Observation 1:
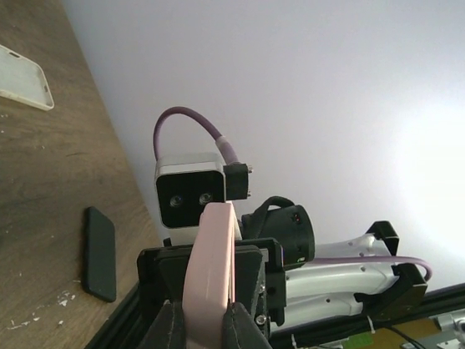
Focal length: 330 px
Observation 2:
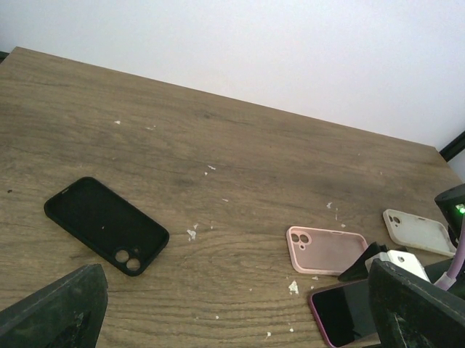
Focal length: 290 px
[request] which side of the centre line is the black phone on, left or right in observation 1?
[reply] Left.
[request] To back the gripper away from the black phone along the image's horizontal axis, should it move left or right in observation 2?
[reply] Right.
